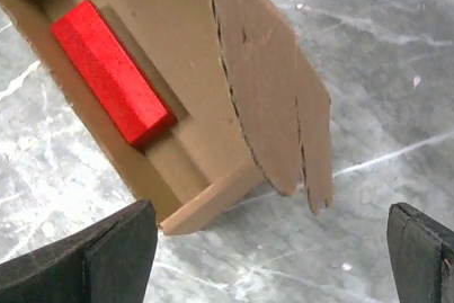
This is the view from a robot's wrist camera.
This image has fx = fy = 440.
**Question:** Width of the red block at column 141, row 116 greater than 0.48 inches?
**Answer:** yes

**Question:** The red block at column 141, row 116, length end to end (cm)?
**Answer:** That's around 8.8 centimetres.

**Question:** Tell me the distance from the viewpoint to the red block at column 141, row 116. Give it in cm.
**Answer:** Approximately 23.9 centimetres.

